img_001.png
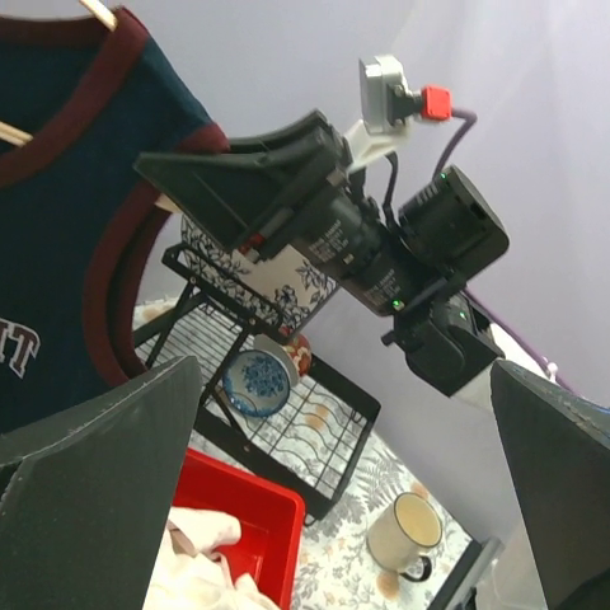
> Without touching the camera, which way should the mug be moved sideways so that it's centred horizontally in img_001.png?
left
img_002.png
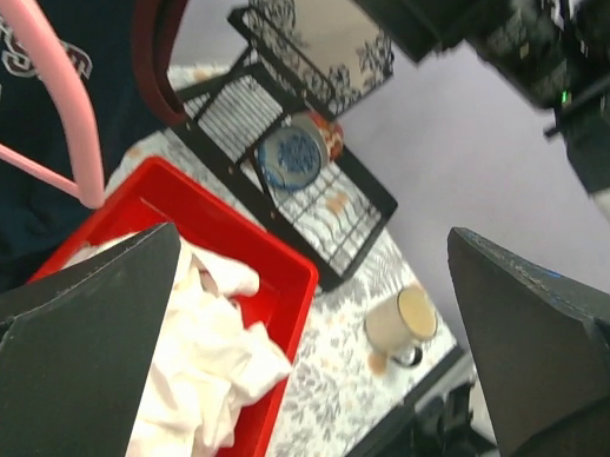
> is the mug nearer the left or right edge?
right
